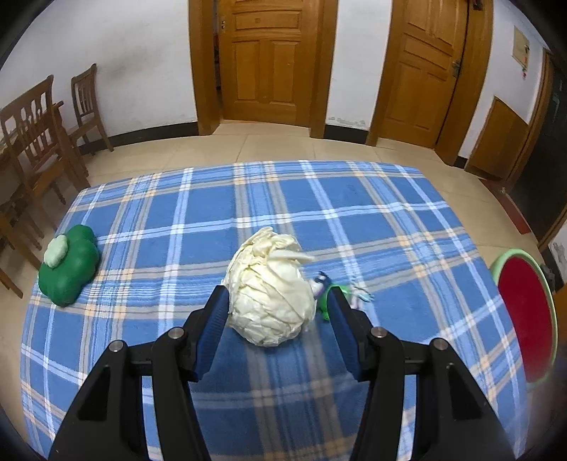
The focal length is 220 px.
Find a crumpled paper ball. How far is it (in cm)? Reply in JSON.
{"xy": [270, 289], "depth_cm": 11.3}
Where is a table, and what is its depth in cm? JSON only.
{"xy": [389, 220], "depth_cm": 21.4}
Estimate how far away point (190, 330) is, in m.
0.076
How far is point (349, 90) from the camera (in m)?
1.235
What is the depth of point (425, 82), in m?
1.214
